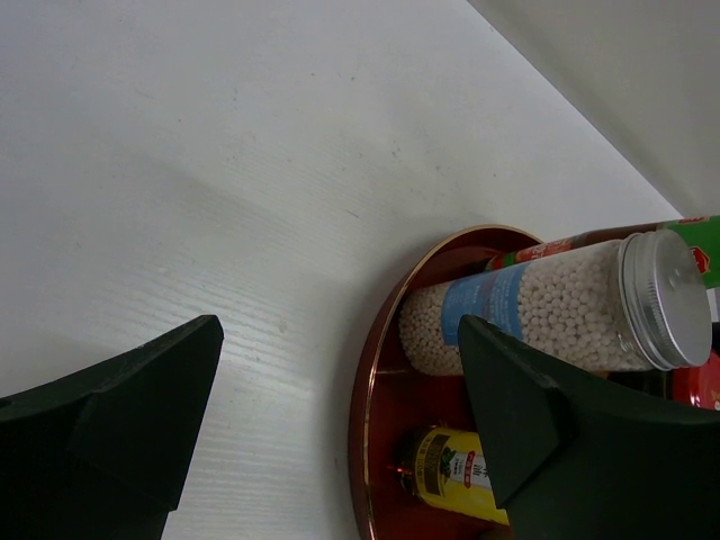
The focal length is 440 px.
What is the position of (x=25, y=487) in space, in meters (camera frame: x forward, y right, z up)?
(0.062, -0.047, -0.030)

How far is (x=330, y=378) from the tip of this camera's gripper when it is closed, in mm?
108

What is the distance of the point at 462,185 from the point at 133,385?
311mm

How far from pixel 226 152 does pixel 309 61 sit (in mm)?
96

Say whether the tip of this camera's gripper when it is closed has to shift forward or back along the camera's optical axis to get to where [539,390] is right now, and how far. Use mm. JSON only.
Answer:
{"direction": "back", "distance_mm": 65}

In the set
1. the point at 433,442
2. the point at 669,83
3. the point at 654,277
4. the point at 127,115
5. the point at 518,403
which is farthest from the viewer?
the point at 669,83

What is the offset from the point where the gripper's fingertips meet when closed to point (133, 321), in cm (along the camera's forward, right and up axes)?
(4.6, -9.3, -0.3)

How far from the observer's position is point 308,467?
9.10 inches

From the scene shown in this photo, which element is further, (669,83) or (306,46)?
(669,83)

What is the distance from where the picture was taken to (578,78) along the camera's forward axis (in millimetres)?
506

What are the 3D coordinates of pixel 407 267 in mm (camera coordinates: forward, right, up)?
(301, 38, 6)

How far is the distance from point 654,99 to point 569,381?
57.8 centimetres

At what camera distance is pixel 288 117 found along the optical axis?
0.266 metres

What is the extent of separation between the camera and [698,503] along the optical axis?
0.168 feet

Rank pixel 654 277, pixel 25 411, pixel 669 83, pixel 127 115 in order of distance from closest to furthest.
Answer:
1. pixel 25 411
2. pixel 654 277
3. pixel 127 115
4. pixel 669 83

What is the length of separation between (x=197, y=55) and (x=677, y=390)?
0.299 meters

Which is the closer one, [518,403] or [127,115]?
[518,403]

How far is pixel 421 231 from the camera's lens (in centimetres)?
31.6

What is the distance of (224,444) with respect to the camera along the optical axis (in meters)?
0.208

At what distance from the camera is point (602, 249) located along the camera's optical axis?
0.188 metres

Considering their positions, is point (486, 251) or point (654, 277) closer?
point (654, 277)

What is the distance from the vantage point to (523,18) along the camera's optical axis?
0.454 metres

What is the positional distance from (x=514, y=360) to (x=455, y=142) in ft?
0.971

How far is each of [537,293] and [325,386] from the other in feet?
0.401

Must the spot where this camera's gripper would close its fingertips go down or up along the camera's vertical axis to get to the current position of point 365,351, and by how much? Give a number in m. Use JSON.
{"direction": "down", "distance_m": 0.027}

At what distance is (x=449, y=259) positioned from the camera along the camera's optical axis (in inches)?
12.32

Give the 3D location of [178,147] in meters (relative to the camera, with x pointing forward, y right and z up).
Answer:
(0.222, -0.088, 0.065)
